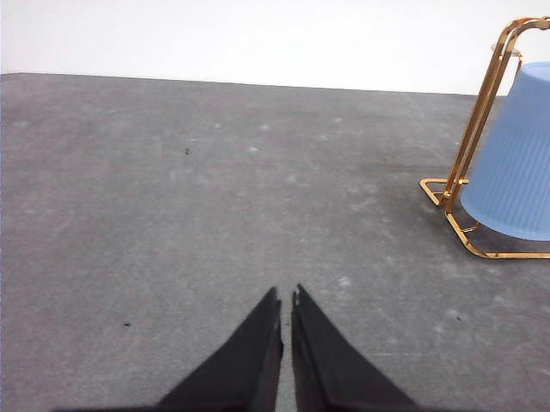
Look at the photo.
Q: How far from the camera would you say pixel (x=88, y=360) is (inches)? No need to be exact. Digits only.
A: 9
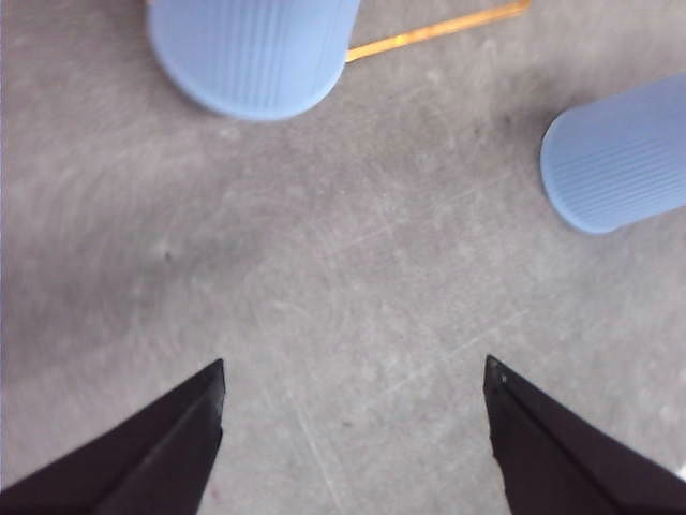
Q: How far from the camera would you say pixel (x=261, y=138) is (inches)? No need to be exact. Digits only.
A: 10
